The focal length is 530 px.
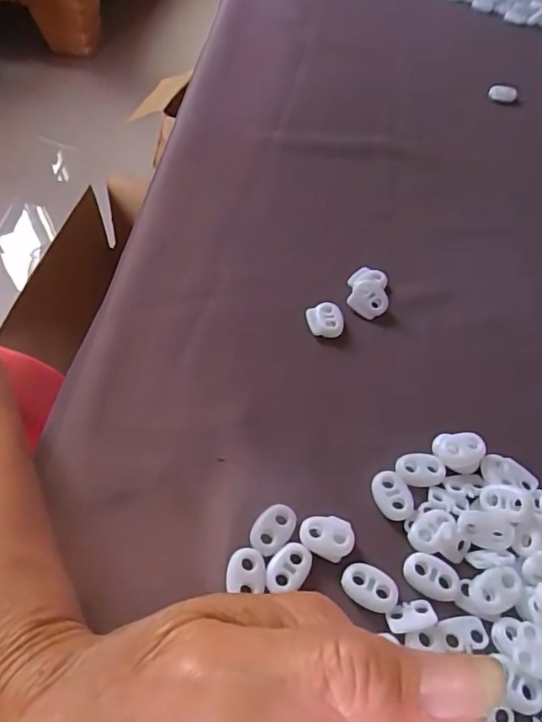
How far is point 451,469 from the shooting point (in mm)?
244

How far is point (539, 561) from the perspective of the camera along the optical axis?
21.0 centimetres

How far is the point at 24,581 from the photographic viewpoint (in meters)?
0.145

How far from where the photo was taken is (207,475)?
0.796 feet

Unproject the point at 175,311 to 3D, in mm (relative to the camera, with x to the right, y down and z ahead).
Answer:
(-55, -28, 304)

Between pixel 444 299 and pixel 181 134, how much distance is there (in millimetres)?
252

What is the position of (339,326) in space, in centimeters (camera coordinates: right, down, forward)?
(3.7, -1.9, 29.1)

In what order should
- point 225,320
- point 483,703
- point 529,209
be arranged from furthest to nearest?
point 529,209
point 225,320
point 483,703

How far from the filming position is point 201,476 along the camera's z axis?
0.795ft

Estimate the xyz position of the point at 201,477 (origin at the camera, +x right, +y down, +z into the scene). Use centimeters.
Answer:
(-3.2, 5.3, 24.2)

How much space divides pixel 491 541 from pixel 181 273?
0.725 ft

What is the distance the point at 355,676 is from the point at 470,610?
0.135 meters

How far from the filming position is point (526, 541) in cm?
22.0

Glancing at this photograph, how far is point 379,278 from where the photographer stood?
31.3cm

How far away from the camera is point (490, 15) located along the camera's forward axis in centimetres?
59.1

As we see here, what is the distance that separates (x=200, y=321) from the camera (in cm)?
30.1

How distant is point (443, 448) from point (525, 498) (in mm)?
39

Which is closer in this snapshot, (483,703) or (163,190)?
(483,703)

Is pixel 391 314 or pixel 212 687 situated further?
pixel 391 314

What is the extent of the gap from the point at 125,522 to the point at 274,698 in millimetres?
146

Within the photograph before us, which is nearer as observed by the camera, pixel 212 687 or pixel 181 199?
pixel 212 687

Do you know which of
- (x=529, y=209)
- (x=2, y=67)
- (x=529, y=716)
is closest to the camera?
(x=529, y=716)

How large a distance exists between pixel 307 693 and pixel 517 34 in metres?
0.671
